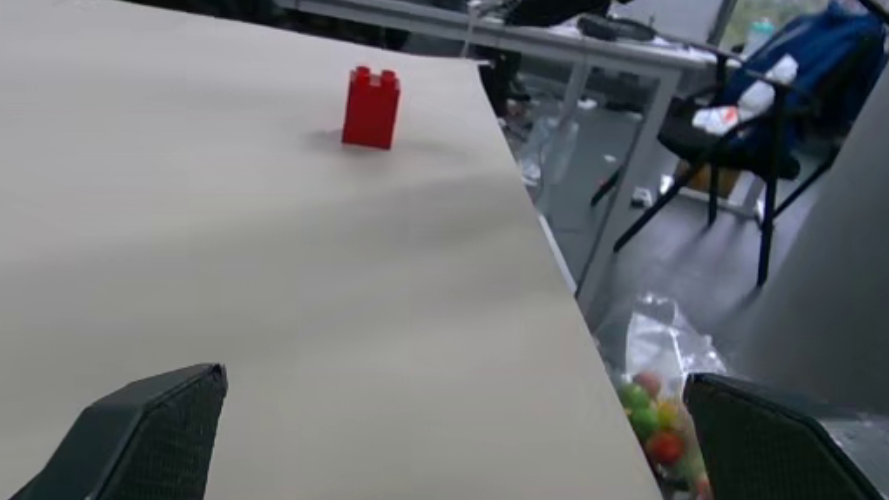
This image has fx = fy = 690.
- I'm wondering whether the distant red cube @ [372, 107] is less wide than 4.3 cm.
- yes
